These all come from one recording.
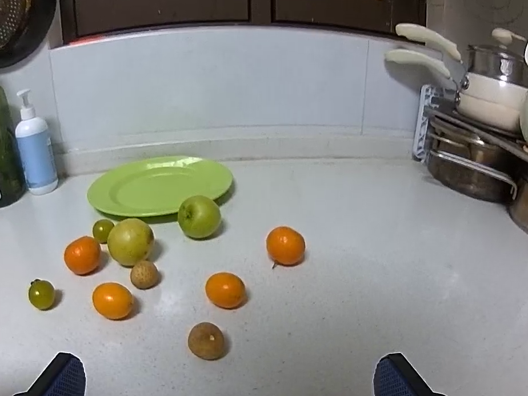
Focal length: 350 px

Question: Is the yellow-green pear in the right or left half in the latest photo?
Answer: left

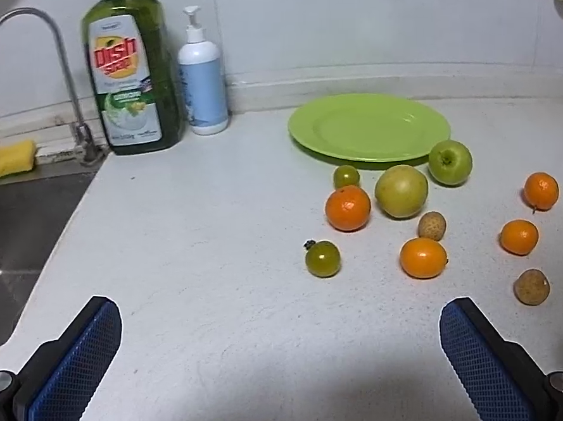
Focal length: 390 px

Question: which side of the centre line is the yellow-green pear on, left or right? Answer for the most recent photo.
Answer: right

